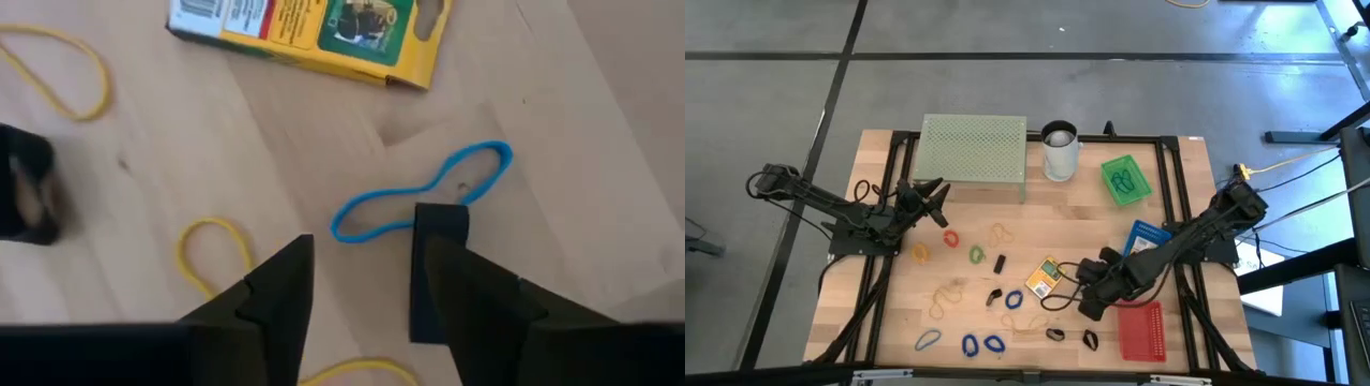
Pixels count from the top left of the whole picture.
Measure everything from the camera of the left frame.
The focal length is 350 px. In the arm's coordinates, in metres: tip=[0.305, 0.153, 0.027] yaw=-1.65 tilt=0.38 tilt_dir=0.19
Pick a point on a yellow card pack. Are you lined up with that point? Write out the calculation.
Yellow card pack: pixel (309, 30)
Where the gripper would land: (375, 236)
Gap right in the image ≈ -0.027 m
Gap up in the image ≈ 0.084 m
Image right, in the arm's axes = (cos(yaw), sin(yaw)) = (cos(-1.65), sin(-1.65)) = (-0.079, -0.997)
Image up, in the arm's axes = (-sin(yaw), cos(yaw)) = (0.997, -0.079)
Move = gap right × image right + gap up × image up = -0.027 × (-0.079, -0.997) + 0.084 × (0.997, -0.079) = (0.086, 0.020) m
Goal = tip + move = (0.305, 0.153) + (0.086, 0.020) = (0.391, 0.173) m
Length of the move = √(0.086² + 0.020²) = 0.088 m
Lined up (within 0.02 m)? 0.088 ≥ 0.02, so no
